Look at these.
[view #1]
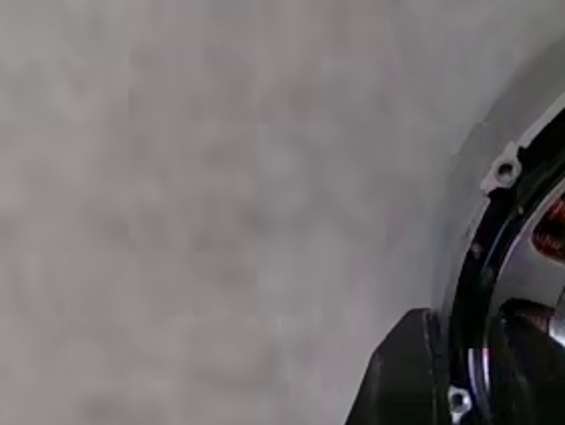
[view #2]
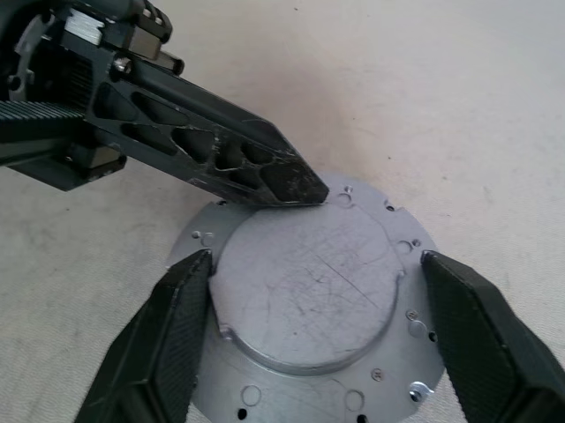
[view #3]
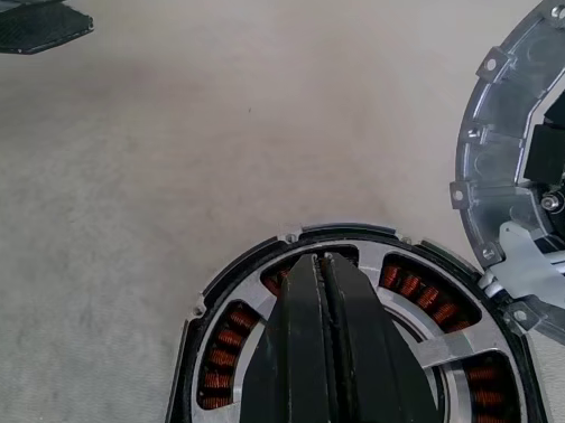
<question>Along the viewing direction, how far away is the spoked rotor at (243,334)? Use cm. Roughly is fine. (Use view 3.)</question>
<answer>About 11 cm</answer>
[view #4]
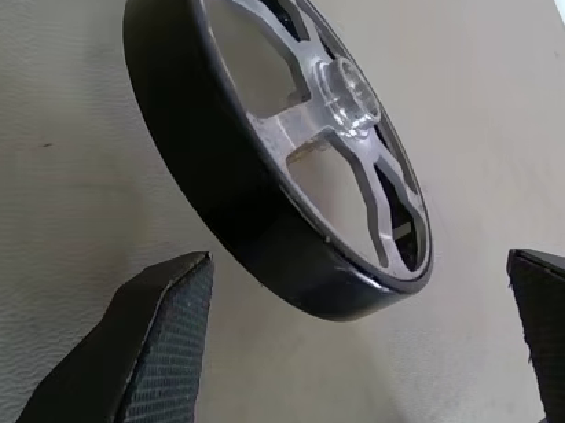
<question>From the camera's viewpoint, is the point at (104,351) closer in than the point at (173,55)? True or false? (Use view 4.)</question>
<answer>True</answer>
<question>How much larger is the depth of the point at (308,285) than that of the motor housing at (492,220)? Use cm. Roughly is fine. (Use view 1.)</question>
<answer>About 5 cm</answer>
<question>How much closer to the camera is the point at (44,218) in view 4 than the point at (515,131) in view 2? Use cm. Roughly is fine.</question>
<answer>9 cm</answer>
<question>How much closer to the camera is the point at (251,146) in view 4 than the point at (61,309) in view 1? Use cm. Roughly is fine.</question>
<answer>5 cm</answer>
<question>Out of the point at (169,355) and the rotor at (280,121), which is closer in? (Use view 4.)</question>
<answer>The point at (169,355)</answer>
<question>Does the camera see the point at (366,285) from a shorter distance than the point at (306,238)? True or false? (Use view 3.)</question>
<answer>True</answer>
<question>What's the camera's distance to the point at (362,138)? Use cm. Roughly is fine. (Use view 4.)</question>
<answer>About 14 cm</answer>
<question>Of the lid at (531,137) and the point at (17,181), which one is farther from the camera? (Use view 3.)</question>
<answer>The point at (17,181)</answer>
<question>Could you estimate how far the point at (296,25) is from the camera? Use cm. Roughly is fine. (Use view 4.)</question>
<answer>About 15 cm</answer>
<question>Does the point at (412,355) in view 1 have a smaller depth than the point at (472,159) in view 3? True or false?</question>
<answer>True</answer>
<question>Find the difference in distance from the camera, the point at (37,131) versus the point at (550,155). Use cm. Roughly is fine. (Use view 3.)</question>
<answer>About 10 cm</answer>
